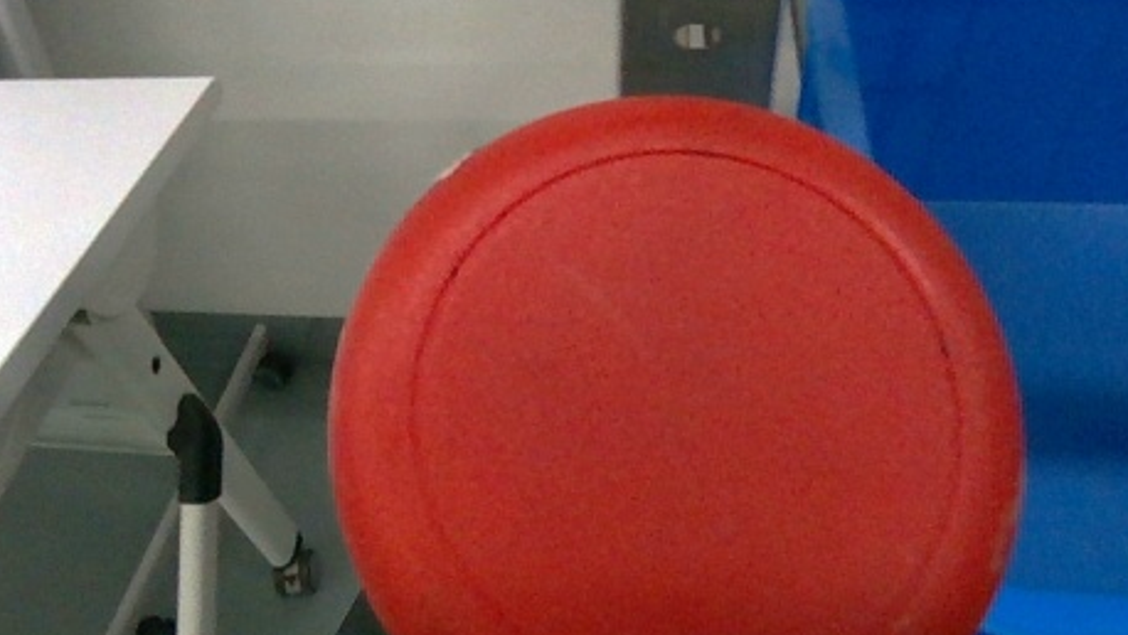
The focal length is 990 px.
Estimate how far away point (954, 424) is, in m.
0.06
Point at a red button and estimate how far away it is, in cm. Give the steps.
Position in the image: (678, 444)
Edge pixels: (331, 445), (1023, 445)
Size in the image = 1023 − 331 = 692 px
True size ≈ 4.4 cm
Depth = focal length × true size / size in the image = 990 × 4.4 / 692 = 6.3 cm
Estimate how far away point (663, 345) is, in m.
0.06
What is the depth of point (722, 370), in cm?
6.2
